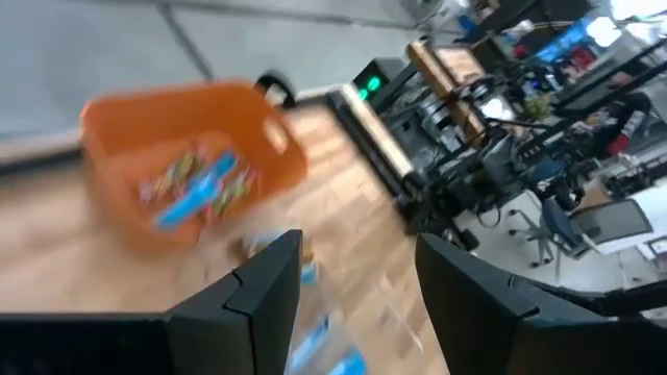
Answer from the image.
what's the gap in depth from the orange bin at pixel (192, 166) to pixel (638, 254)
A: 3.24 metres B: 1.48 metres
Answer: A
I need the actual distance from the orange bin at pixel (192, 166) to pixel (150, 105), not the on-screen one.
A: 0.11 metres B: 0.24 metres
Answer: A
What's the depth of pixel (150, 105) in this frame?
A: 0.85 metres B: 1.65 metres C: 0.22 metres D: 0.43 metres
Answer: D
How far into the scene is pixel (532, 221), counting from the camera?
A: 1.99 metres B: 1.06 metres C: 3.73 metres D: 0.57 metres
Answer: C
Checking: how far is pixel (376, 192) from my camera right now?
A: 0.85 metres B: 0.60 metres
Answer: A
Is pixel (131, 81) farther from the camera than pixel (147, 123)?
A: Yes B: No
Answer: A
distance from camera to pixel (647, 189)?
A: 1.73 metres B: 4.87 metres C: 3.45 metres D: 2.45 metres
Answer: C
